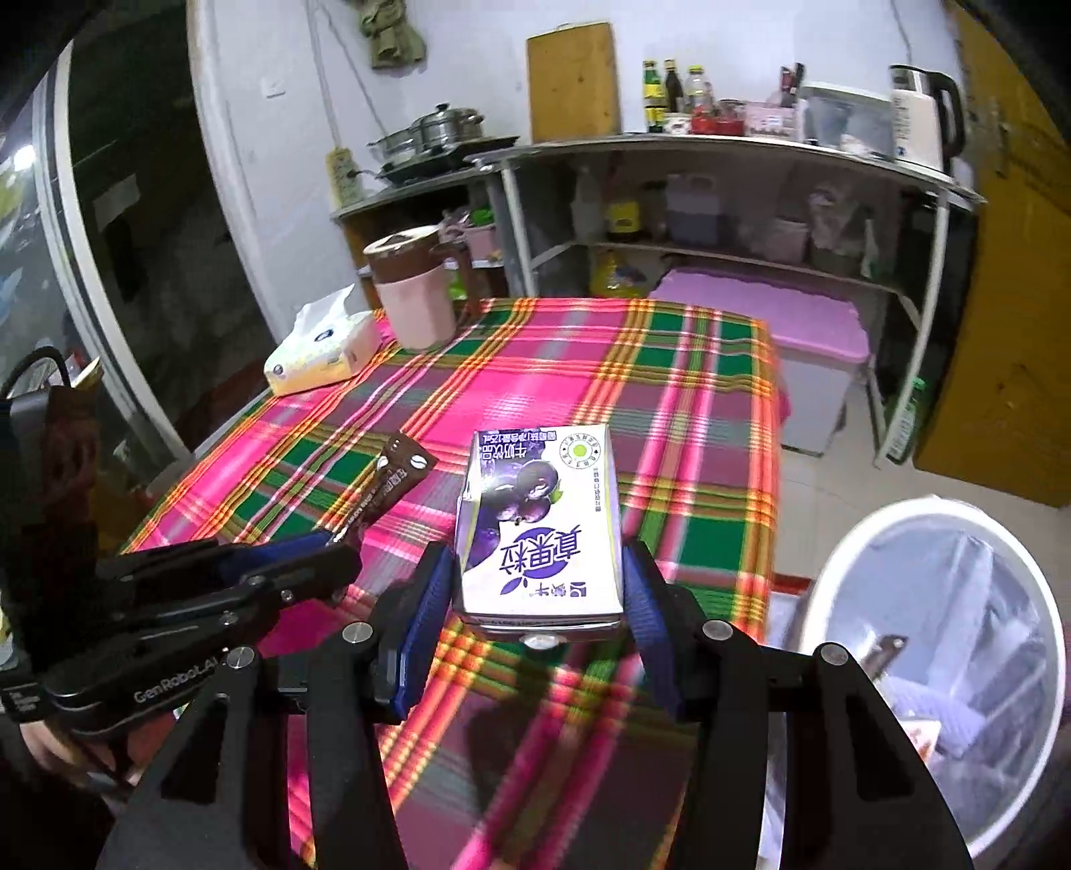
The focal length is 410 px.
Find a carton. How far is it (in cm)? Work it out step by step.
Pixel: (537, 539)
Opposite edges: (455, 539), (620, 534)
Size in pixels = √((620 - 455)² + (539 - 534)²) = 165 px
Physical size ≈ 5.2 cm
Distance = focal length · physical size / size in pixels = 410 · 5.2 / 165 = 12.9 cm
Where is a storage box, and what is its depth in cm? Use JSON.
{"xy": [820, 336], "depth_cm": 69.4}
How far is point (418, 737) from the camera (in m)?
0.16
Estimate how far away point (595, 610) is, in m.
0.11
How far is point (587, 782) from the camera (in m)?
0.13
